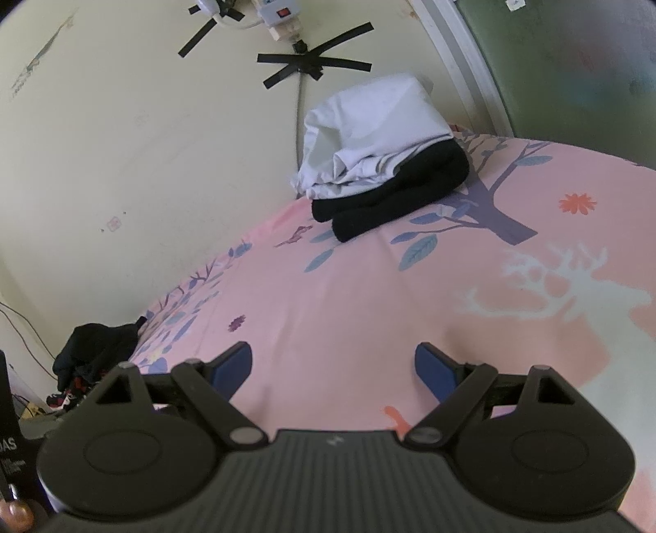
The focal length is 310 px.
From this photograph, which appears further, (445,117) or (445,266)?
(445,117)

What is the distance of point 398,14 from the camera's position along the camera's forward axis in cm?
43.1

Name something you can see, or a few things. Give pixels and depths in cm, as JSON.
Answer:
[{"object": "white power strip", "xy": [278, 15], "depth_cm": 35.7}]

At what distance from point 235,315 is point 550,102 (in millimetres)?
551

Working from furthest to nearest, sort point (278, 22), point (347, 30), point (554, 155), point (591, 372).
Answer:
1. point (347, 30)
2. point (278, 22)
3. point (554, 155)
4. point (591, 372)

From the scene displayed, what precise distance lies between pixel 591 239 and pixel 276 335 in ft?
0.86

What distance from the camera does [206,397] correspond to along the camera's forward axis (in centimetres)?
6.9

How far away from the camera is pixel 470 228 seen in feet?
0.78

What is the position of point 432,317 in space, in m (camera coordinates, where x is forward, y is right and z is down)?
(0.186, 0.060, 0.028)

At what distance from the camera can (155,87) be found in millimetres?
425

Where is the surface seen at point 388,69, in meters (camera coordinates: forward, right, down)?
(0.486, 0.095, -0.391)

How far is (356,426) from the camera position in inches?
6.06

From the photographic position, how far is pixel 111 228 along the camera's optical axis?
1.733 feet

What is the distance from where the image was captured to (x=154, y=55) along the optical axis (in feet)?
1.28

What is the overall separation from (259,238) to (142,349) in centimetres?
31.2

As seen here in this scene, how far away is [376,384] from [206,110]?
0.55 metres

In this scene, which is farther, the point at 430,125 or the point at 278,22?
the point at 278,22

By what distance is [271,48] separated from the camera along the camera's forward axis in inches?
17.19
